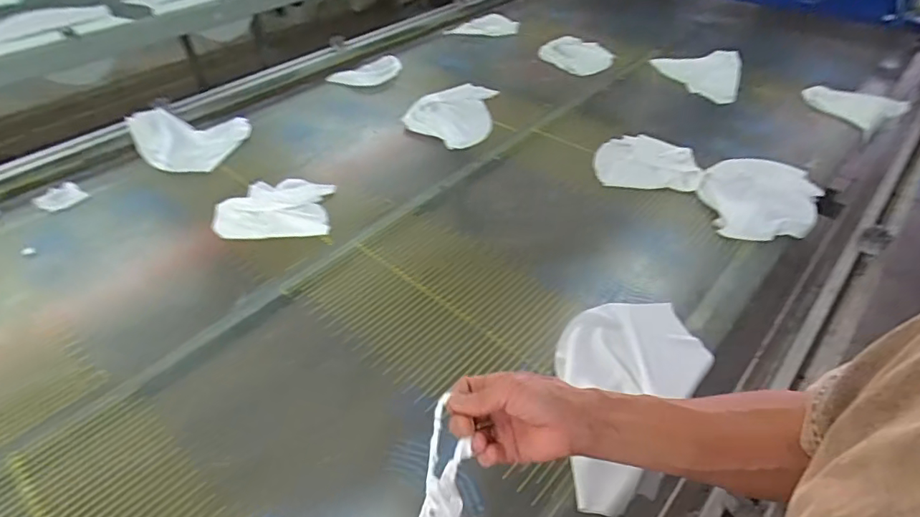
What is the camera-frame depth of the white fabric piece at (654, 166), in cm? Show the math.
Edge pixels: (592, 163), (703, 170)
True size across the line of sight ≈ 21.4 cm
Apparent size = √((703 − 592)² + (170 − 163)²) = 111 px
Focal length ≈ 500 px
Depth = focal length × true size ÷ apparent size = 500 × 21.4 ÷ 111 = 96.4 cm
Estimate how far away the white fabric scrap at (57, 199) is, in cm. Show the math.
Edge pixels: (37, 207), (82, 189)
True size across the line of sight ≈ 8.9 cm
Apparent size = √((82 − 37)² + (207 − 189)²) = 48 px
Depth = focal length × true size ÷ apparent size = 500 × 8.9 ÷ 48 = 92.7 cm
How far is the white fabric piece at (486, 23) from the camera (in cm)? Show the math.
Edge pixels: (445, 31), (518, 31)
True size across the line of sight ≈ 22.0 cm
Apparent size = 518 − 445 = 73 px
Depth = focal length × true size ÷ apparent size = 500 × 22.0 ÷ 73 = 150.7 cm
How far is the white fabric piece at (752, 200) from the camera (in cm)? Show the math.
Edge pixels: (698, 184), (824, 194)
True size across the line of sight ≈ 22.5 cm
Apparent size = √((824 − 698)² + (194 − 184)²) = 126 px
Depth = focal length × true size ÷ apparent size = 500 × 22.5 ÷ 126 = 89.3 cm
